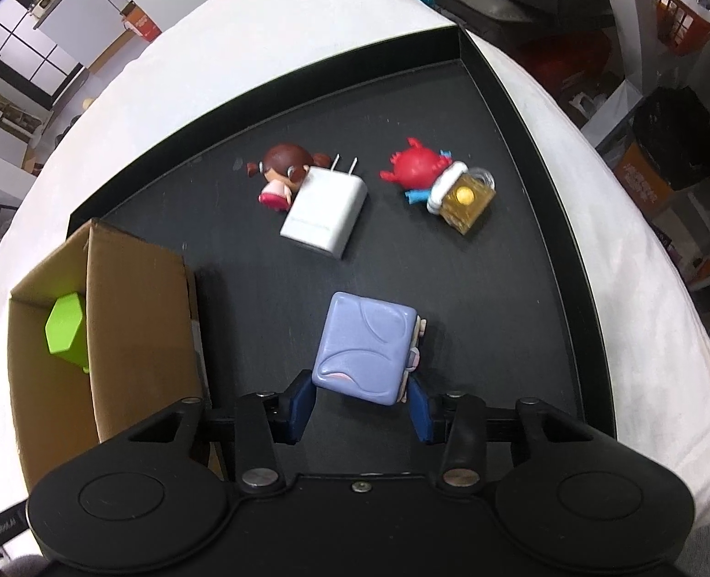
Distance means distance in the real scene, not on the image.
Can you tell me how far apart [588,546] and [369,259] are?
0.584 feet

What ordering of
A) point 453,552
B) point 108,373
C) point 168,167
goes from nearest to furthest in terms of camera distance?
1. point 453,552
2. point 108,373
3. point 168,167

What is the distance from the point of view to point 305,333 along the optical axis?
200 millimetres

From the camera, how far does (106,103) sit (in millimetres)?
393

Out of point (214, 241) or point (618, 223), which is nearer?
point (618, 223)

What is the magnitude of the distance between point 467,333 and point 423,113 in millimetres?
145

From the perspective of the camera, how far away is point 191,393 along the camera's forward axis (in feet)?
0.57

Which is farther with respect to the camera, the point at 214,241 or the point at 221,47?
the point at 221,47

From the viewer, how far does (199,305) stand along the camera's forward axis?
228mm

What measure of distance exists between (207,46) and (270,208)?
30.6 centimetres

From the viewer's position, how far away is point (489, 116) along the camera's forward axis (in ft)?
0.64

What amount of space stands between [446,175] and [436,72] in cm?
10.7

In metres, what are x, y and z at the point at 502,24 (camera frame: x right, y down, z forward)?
(0.148, -0.271, 0.248)

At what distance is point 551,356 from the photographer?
160mm

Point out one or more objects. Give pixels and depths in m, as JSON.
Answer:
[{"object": "lavender cube toy", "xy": [367, 347], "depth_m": 0.129}]

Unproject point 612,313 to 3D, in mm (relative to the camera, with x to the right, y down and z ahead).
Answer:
(139, 12, 147)

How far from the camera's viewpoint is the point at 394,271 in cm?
19.2

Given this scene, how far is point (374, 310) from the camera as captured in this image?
0.435 ft
